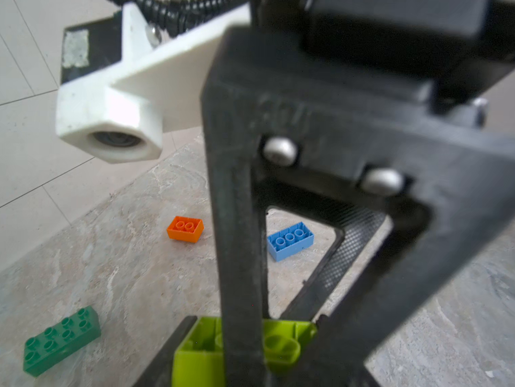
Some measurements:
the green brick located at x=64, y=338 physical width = 4 cm
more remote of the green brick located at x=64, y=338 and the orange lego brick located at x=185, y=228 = The orange lego brick
